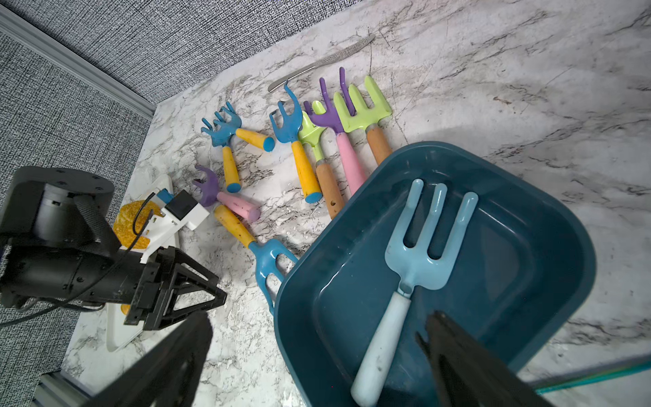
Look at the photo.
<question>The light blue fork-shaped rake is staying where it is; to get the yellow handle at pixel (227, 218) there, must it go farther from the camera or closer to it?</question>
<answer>Closer</answer>
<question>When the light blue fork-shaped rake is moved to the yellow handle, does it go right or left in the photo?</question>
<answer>Left</answer>
